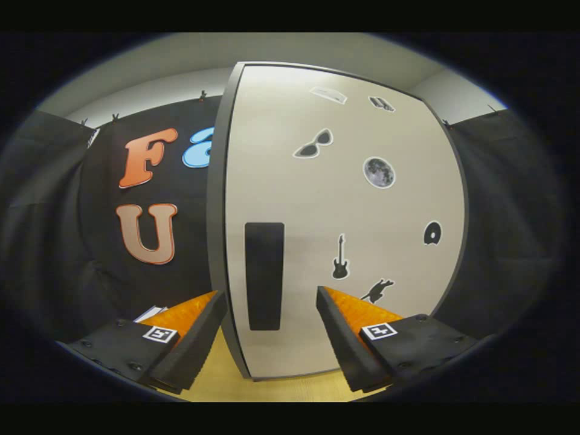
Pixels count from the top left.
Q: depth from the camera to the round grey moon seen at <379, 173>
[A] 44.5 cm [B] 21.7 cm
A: B
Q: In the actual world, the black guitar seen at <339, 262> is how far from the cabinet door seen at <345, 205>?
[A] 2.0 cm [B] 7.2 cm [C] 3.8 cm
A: B
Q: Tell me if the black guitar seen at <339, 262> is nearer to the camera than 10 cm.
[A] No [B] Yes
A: A
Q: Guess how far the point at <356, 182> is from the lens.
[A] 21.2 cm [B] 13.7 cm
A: A
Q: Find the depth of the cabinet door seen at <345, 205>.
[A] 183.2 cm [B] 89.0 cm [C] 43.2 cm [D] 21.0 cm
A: D
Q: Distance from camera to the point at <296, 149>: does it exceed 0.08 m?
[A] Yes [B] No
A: A
